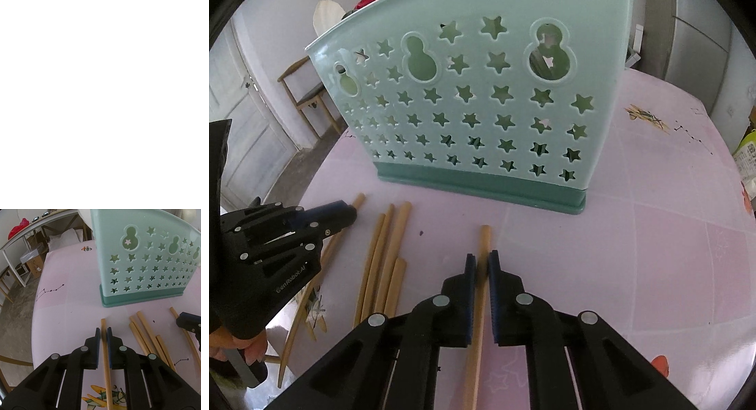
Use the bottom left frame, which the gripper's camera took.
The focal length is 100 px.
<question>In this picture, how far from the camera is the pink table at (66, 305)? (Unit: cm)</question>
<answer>16.1 centimeters.</answer>
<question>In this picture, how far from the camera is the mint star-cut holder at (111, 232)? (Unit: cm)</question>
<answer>6.0 centimeters.</answer>
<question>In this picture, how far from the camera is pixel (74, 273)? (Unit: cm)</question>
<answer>20.8 centimeters.</answer>
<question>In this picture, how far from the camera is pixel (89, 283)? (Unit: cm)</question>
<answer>18.5 centimeters.</answer>
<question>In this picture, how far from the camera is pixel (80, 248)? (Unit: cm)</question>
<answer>30.1 centimeters.</answer>
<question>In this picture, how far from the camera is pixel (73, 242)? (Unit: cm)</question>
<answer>105.8 centimeters.</answer>
